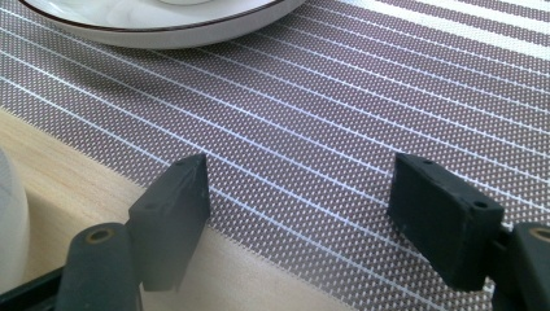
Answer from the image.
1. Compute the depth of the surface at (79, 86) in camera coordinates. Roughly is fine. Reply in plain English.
Roughly 14 centimeters.
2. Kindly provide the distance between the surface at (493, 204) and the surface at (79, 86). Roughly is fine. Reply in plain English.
About 17 centimeters apart.
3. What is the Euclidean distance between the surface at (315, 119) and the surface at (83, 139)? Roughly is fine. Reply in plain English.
10 centimeters
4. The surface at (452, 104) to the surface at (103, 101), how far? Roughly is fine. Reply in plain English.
It comes to 17 centimeters.
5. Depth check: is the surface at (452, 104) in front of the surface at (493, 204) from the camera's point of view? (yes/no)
No
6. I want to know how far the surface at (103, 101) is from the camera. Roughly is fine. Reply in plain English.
Estimated at 13 centimeters.
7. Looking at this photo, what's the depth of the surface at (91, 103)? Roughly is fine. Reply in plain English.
Close to 13 centimeters.
